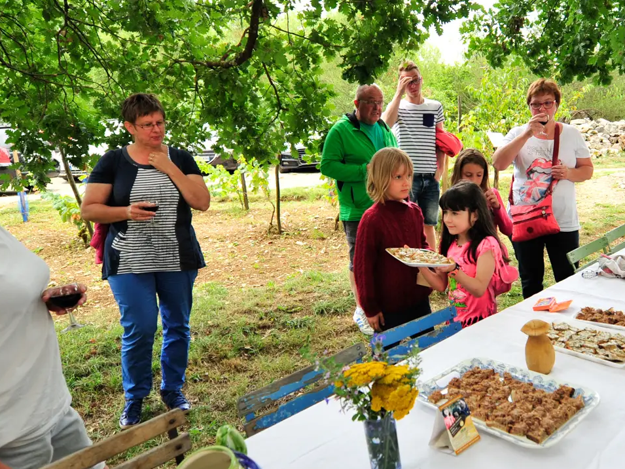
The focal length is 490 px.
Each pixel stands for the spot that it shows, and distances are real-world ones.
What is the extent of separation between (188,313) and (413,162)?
8.26 feet

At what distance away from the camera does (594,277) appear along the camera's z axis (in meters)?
2.66

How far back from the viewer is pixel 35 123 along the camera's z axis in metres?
4.02

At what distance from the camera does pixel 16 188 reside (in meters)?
4.70

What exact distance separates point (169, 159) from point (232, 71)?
0.86 meters

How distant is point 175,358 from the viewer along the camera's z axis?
3.56 meters

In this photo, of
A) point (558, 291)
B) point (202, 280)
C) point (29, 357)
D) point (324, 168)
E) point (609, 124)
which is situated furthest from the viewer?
point (609, 124)

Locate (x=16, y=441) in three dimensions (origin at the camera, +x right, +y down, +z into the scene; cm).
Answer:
(-89, 66, 185)

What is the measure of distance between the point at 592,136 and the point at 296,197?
39.5 ft

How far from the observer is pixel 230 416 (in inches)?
141

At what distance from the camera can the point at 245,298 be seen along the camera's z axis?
593 cm

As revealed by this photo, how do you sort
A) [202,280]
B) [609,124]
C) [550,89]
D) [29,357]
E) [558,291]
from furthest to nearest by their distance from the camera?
[609,124], [202,280], [550,89], [558,291], [29,357]

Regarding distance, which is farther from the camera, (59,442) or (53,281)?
(53,281)

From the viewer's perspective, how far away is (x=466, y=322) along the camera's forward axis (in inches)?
108

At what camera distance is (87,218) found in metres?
3.26

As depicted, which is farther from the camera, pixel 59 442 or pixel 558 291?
pixel 558 291

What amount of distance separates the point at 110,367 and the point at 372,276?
2753mm

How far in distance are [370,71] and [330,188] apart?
251 inches

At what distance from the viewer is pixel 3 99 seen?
13.9 ft

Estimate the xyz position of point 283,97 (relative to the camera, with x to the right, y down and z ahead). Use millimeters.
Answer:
(-170, -1088, 4077)

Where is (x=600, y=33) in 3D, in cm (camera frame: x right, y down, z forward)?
(186, -131, 284)

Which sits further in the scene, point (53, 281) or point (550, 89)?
point (53, 281)

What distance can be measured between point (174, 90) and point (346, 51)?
1.52 m
